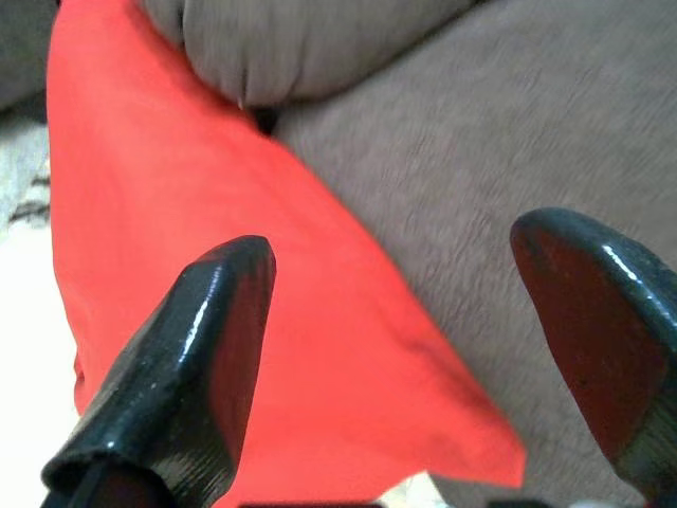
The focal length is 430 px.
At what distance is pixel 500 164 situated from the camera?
0.201 meters

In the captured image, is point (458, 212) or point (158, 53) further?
point (158, 53)

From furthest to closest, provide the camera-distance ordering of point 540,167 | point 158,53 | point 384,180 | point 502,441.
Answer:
point 158,53
point 384,180
point 540,167
point 502,441

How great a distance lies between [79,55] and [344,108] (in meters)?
0.181

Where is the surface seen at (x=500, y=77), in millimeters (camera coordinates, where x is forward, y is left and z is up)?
(223, -86, 90)

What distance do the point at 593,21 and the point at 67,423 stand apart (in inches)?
30.38

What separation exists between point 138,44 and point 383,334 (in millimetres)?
248

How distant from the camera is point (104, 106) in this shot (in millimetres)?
260

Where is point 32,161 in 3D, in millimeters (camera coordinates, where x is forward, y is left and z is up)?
(830, 592, 173)

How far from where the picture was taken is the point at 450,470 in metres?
0.171

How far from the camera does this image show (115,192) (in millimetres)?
242

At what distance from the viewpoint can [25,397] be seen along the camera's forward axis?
0.656m

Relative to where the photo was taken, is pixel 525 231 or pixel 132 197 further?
pixel 132 197

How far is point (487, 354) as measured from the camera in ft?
0.580

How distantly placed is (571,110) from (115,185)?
244mm

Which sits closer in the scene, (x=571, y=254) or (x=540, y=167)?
(x=571, y=254)

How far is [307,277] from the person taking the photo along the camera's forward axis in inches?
8.02

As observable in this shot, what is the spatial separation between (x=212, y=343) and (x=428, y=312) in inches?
5.85

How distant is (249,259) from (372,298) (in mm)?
124

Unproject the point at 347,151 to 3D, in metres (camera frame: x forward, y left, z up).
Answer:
(0.241, -0.006, 0.055)

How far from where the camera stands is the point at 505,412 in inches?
6.78

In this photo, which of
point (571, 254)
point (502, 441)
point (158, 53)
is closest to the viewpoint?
point (571, 254)

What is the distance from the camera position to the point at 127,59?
0.905 feet
